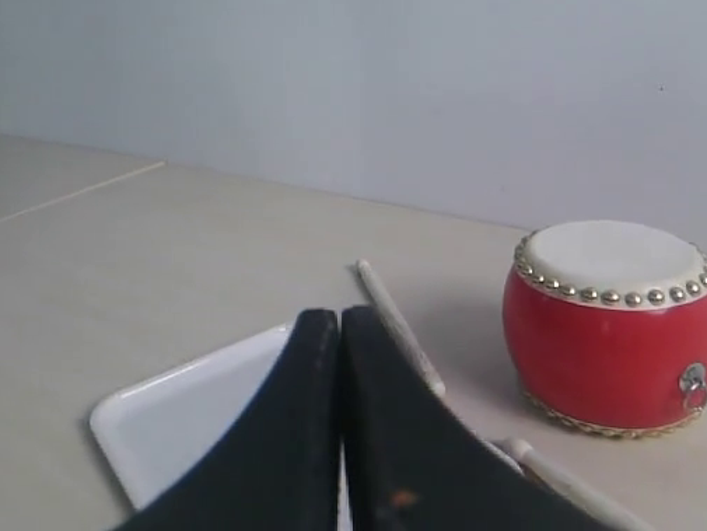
Along the image's vertical axis, the red drum is displaced from the white tray at x=160, y=425 in this direction: up.
If the robot picked up the red drum, it would carry it to the white tray at x=160, y=425 by moving it to the left in the frame.
